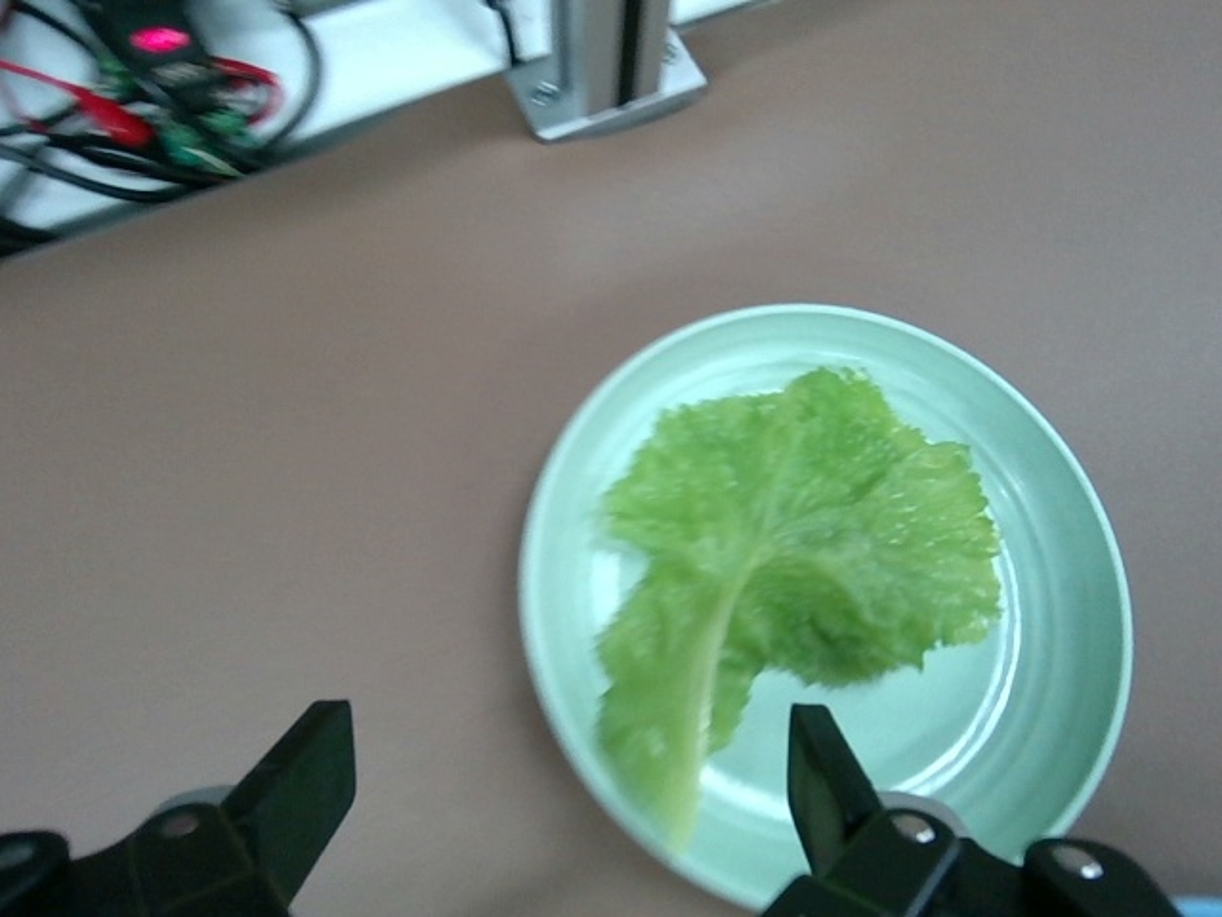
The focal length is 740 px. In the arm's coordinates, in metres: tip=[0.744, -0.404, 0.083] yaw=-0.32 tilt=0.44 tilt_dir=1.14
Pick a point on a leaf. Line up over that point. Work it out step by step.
Leaf: at (793, 554)
Spot straight below the gripper: (573, 744)
Gap right in the picture ≈ 0.073 m
Gap up in the picture ≈ 0.058 m
Picture right, in the arm's axes = (cos(yaw), sin(yaw)) = (cos(-0.32), sin(-0.32)) = (0.949, -0.315)
Picture up, in the arm's axes = (-sin(yaw), cos(yaw)) = (0.315, 0.949)
Move = gap right * picture right + gap up * picture up = 0.073 * (0.949, -0.315) + 0.058 * (0.315, 0.949) = (0.088, 0.032) m
New position = tip + move = (0.744, -0.404) + (0.088, 0.032) = (0.832, -0.372) m
Distance to move = sqrt(0.088^2 + 0.032^2) = 0.094 m
Already lined up (within 0.02 m)? 0.094 >= 0.02, so no
